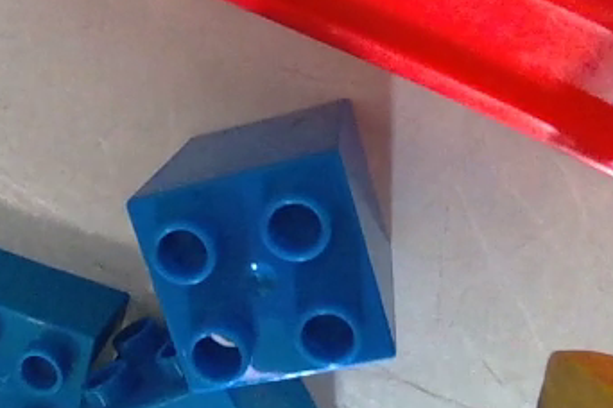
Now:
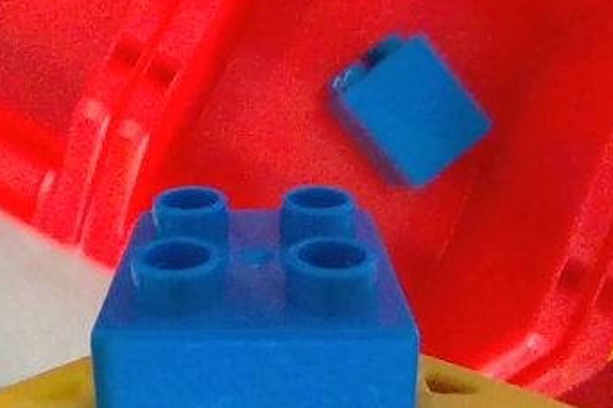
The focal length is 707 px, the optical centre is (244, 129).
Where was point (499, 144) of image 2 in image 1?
out of view
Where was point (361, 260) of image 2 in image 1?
on the gripper
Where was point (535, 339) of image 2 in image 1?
out of view
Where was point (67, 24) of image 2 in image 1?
out of view
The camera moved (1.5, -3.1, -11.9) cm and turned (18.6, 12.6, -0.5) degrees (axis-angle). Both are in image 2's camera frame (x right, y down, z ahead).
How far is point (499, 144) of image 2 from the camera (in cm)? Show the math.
Match in image 1: out of view, so can't triangulate
Depth ≈ 24.9 cm
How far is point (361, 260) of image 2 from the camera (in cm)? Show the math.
Match in image 1: it moves with the camera, so can't triangulate
Depth ≈ 7.6 cm
